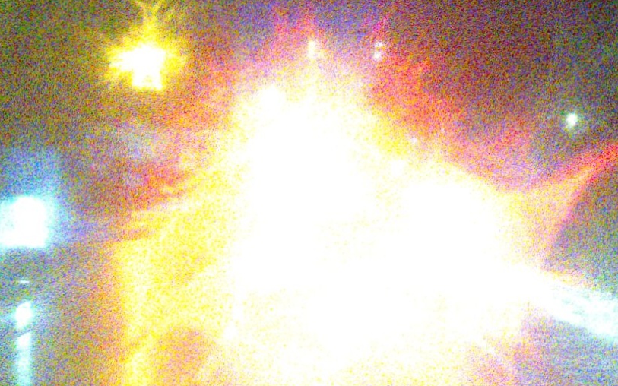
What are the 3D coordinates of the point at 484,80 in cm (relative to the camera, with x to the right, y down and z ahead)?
(401, -255, 5944)

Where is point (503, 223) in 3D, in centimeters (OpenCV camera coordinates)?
(444, 68, 5948)

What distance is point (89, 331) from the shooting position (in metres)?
58.9

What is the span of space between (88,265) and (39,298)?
4.41ft

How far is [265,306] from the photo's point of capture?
22.5m

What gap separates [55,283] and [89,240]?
3.99 feet

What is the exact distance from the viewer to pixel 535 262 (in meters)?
59.3

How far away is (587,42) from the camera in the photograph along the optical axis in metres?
26.4

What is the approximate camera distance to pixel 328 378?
22407mm

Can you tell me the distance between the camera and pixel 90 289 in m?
59.3

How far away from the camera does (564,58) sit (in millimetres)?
26537

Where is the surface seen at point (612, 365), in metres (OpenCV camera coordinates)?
(3.02, 1.71, 25.83)

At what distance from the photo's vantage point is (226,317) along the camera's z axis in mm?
22588

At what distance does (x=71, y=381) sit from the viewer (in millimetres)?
58707

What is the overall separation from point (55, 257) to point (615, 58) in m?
33.8
